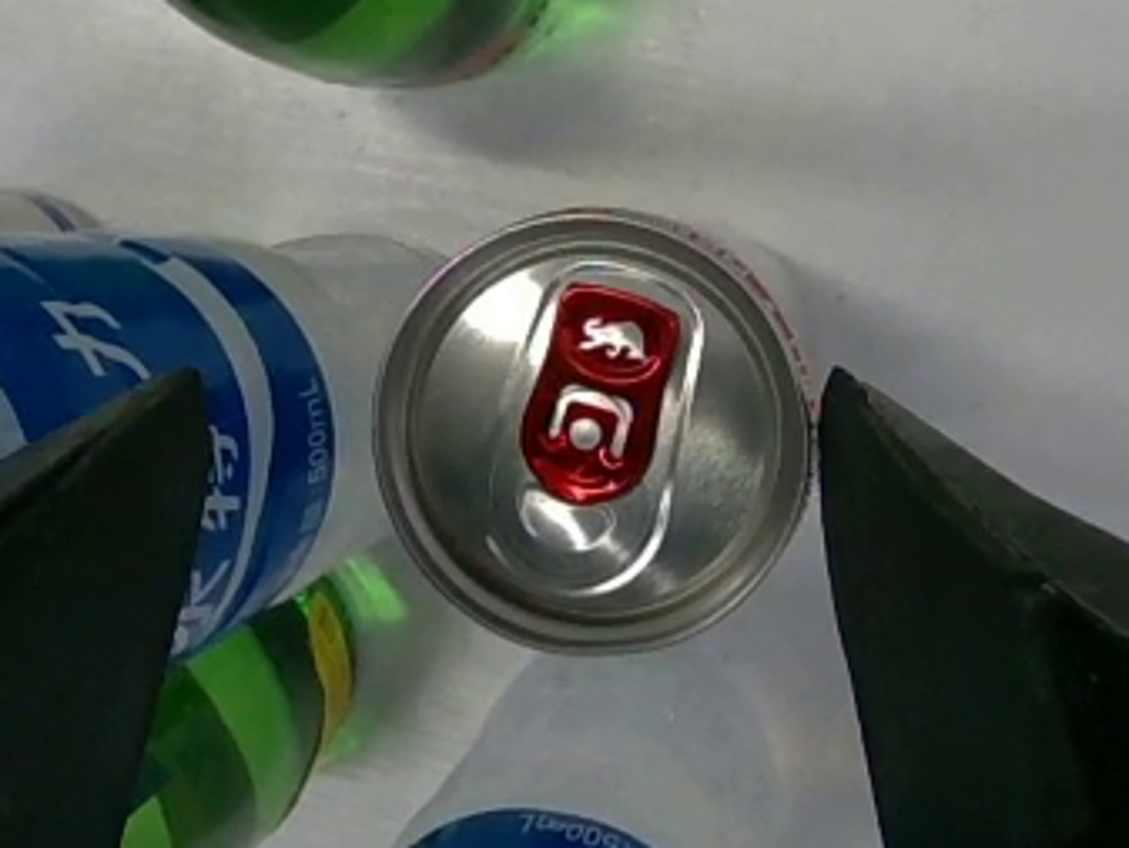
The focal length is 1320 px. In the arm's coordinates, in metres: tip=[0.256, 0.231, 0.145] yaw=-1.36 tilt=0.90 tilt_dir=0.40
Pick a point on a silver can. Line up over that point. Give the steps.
Silver can: pixel (598, 440)
Where the gripper would land: (514, 407)
Error right in the image ≈ 0.010 m
Error up in the image ≈ -0.004 m
Image right, in the arm's axes = (cos(yaw), sin(yaw)) = (cos(-1.36), sin(-1.36)) = (0.209, -0.978)
Image up, in the arm's axes = (-sin(yaw), cos(yaw)) = (0.978, 0.209)
Move = error right × image right + error up × image up = 0.010 × (0.209, -0.978) + (-0.004) × (0.978, 0.209) = (-0.002, -0.011) m
Target = tip + move = (0.256, 0.231) + (-0.002, -0.011) = (0.254, 0.220) m
Length of the move = √((-0.002)² + (-0.011)²) = 0.011 m
Lined up before moving (within 0.02 m)? 0.011 < 0.02, so yes
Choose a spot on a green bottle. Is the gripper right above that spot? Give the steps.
Green bottle: pixel (246, 715)
Where the gripper would land: (514, 407)
Error right in the image ≈ -0.069 m
Error up in the image ≈ -0.066 m
Image right, in the arm's axes = (cos(yaw), sin(yaw)) = (cos(-1.36), sin(-1.36)) = (0.209, -0.978)
Image up, in the arm's axes = (-sin(yaw), cos(yaw)) = (0.978, 0.209)
Move = error right × image right + error up × image up = -0.069 × (0.209, -0.978) + (-0.066) × (0.978, 0.209) = (-0.079, 0.054) m
Target = tip + move = (0.256, 0.231) + (-0.079, 0.054) = (0.177, 0.285) m
Length of the move = √((-0.079)² + 0.054²) = 0.096 m
Lined up (within 0.02 m)? 0.096 ≥ 0.02, so no
